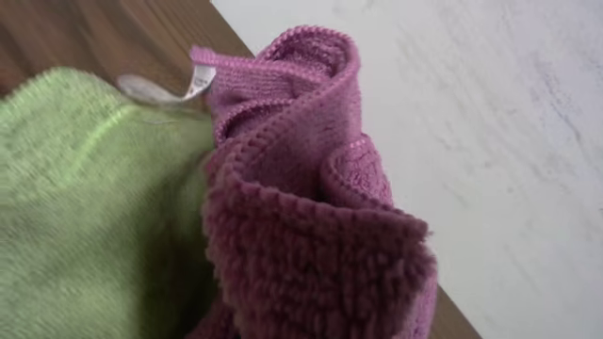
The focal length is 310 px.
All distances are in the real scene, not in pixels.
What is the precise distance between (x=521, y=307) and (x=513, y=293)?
17mm

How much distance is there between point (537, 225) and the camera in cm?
24.5

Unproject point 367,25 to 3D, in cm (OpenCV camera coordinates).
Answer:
(4.8, -10.7, 22.7)

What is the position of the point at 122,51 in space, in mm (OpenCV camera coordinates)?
(-100, -66, 168)

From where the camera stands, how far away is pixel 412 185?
0.264m

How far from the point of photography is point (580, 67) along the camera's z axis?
0.196 meters

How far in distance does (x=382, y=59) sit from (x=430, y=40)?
35 millimetres

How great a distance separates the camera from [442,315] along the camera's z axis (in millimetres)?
265

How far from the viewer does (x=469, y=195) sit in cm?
25.3

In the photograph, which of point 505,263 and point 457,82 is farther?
point 505,263

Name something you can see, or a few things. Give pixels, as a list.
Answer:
- light green cloth [85,197]

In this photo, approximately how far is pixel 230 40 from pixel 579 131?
0.261 metres

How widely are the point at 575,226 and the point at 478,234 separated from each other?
0.068 m

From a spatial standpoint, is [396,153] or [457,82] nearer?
[457,82]

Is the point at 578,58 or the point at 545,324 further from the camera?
the point at 545,324

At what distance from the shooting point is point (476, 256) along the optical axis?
0.272 metres

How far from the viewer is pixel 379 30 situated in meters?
0.226

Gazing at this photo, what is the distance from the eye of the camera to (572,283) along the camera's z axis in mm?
255
